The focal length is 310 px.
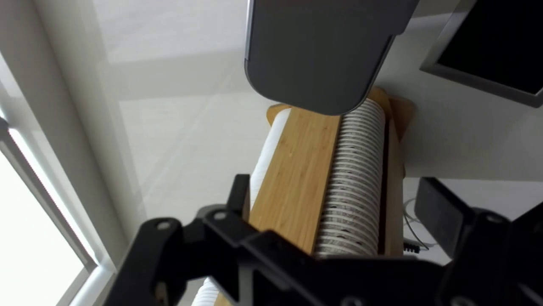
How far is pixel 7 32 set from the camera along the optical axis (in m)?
0.552

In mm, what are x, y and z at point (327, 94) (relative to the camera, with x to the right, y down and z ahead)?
(53, -58, 305)

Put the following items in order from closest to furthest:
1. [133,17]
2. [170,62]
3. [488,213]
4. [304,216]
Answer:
[488,213] → [304,216] → [133,17] → [170,62]

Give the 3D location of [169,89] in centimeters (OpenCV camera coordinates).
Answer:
(-21.6, -13.2, 64.1)

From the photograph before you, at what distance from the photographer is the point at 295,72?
301mm

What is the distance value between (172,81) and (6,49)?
286 mm

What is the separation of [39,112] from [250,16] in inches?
24.72

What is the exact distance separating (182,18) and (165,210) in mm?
665

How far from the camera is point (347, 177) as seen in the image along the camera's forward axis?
0.391 m

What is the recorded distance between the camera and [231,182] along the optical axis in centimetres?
80.1

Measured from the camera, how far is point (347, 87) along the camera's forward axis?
294 mm

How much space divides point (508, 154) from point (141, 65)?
2.281ft

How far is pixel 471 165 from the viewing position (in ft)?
1.900

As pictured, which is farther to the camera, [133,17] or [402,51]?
[133,17]

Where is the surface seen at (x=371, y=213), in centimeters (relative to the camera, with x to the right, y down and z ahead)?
(11.6, 7.0, 37.0)

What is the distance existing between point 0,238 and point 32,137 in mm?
314

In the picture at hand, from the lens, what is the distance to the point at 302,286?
74 mm

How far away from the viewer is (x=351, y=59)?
276 millimetres

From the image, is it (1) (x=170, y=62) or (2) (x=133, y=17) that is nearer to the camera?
(2) (x=133, y=17)

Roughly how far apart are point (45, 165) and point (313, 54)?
80.7 cm

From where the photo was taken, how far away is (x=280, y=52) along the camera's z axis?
0.289 metres

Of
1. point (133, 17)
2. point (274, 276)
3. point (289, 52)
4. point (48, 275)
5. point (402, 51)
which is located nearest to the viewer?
point (274, 276)

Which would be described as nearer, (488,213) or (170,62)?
(488,213)
